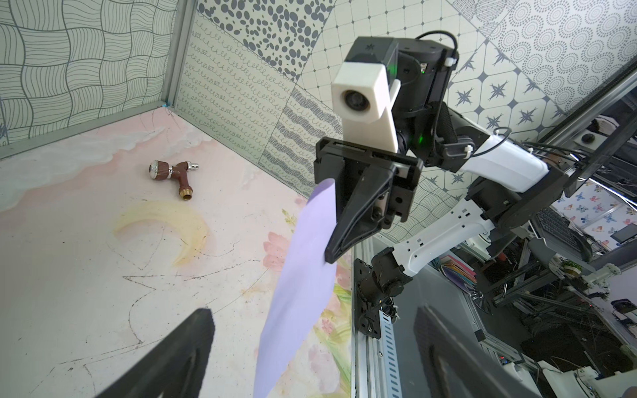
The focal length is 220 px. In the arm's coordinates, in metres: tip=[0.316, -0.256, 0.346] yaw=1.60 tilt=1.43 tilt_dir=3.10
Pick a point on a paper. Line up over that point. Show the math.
Paper: at (302, 276)
Going straight down, the gripper lands at: (271, 363)
Offset right in the image ~ 0.007 m
Offset up in the image ~ 0.041 m
Image right, in the arm's axes = (cos(yaw), sin(yaw)) = (cos(1.60), sin(1.60)) = (-0.029, 1.000)
Image up, in the arm's axes = (-sin(yaw), cos(yaw)) = (-1.000, -0.029)
Move = offset right * image right + offset up * image up = 0.007 * (-0.029, 1.000) + 0.041 * (-1.000, -0.029) = (-0.041, 0.006) m
Goal = tip + move = (0.316, -0.256) + (-0.041, 0.006) = (0.275, -0.250) m
Distance to move = sqrt((-0.041)**2 + 0.006**2) = 0.041 m
Already lined up (within 0.02 m)? 0.041 >= 0.02, so no
